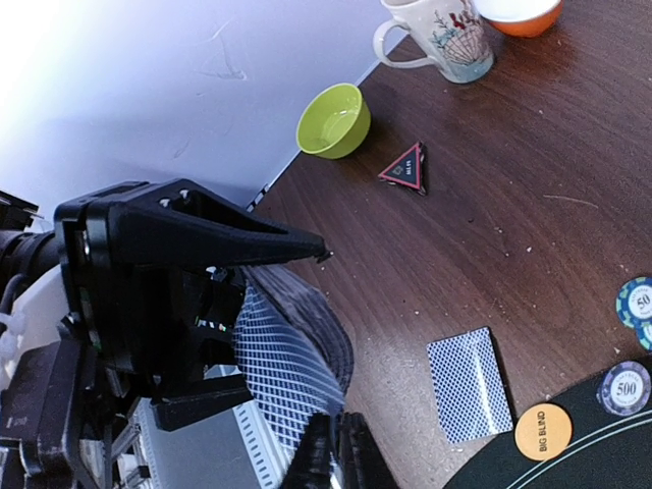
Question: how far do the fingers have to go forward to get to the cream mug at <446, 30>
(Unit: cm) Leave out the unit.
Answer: 30.1

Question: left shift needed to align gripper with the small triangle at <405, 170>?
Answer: no

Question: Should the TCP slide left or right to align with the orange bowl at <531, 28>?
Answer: right

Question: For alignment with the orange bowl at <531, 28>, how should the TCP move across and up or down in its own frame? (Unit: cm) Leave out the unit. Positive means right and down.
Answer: [+22.6, -19.3]

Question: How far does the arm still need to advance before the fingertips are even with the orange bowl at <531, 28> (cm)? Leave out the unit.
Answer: 30.5

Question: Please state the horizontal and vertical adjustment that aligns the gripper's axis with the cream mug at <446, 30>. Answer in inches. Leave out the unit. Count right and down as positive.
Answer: [+4.7, -6.7]

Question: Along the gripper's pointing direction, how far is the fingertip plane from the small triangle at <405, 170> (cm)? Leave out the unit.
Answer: 32.4

